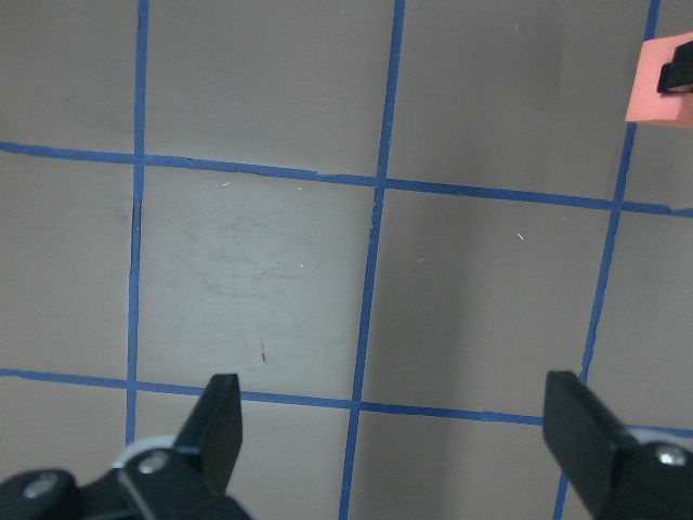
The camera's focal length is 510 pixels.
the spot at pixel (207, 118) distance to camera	19 in
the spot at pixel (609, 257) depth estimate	21 in
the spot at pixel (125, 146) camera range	20 in
